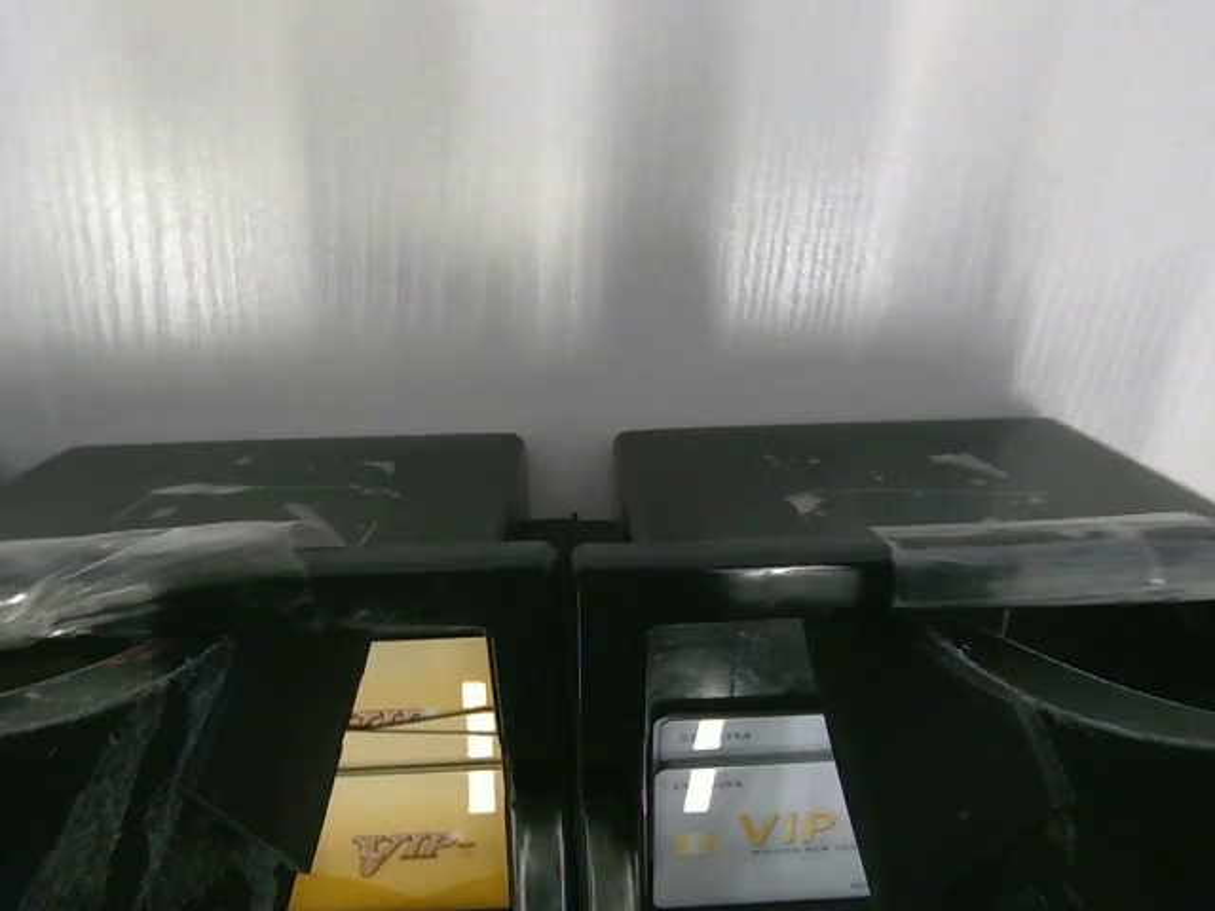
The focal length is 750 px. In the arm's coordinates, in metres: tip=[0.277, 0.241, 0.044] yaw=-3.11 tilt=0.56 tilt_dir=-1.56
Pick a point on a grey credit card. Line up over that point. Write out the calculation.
Grey credit card: at (745, 834)
Where the gripper would land: (588, 562)
Gap right in the image: about 0.043 m
Gap up in the image: about -0.094 m
Image right, in the arm's axes = (cos(yaw), sin(yaw)) = (cos(-3.11), sin(-3.11)) = (-1.000, -0.032)
Image up, in the arm's axes = (-sin(yaw), cos(yaw)) = (0.032, -1.000)
Move = gap right * image right + gap up * image up = 0.043 * (-1.000, -0.032) + (-0.094) * (0.032, -1.000) = (-0.046, 0.093) m
New position = tip + move = (0.277, 0.241) + (-0.046, 0.093) = (0.231, 0.334) m
Distance to move = sqrt((-0.046)^2 + 0.093^2) = 0.104 m
Already lined up (within 0.02 m)? 0.104 >= 0.02, so no
